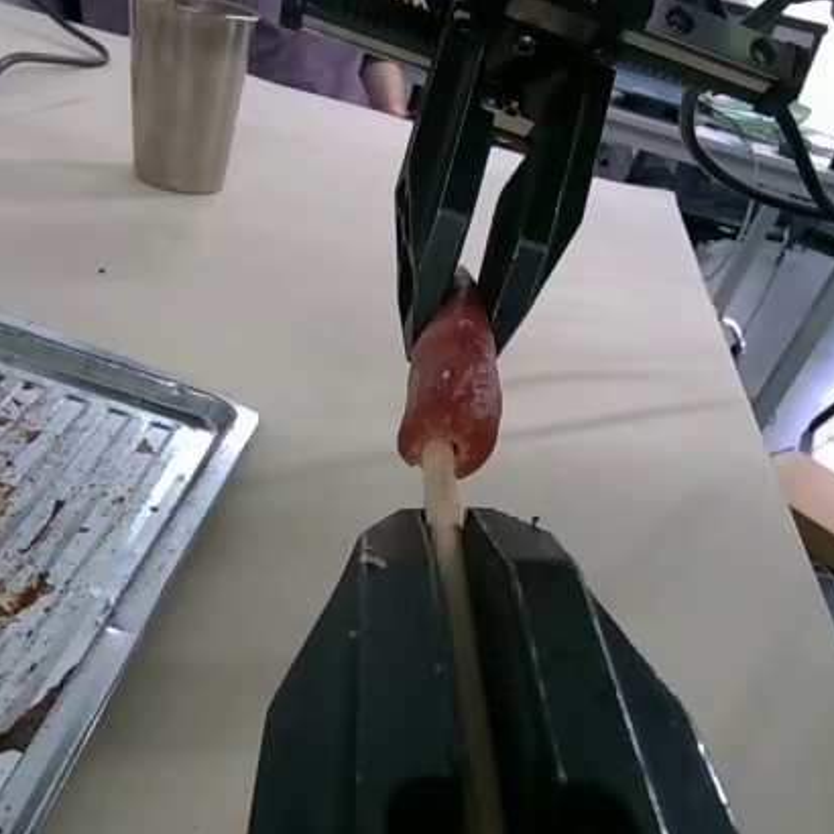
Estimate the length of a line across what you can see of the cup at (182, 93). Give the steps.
Physical size ≈ 5.0 cm
Edge pixels: (133, 91), (238, 96)
Size in pixels = √((238 − 133)² + (96 − 91)²) = 105 px
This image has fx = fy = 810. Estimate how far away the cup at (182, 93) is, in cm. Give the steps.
Distance = focal length × physical size / size in pixels = 810 × 5.0 / 105 = 38.6 cm
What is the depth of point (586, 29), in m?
0.154
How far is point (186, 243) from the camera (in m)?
0.359
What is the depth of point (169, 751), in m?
0.149
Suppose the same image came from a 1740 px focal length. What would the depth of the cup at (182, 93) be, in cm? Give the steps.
Distance = focal length × physical size / size in pixels = 1740 × 5.0 / 105 = 82.9 cm
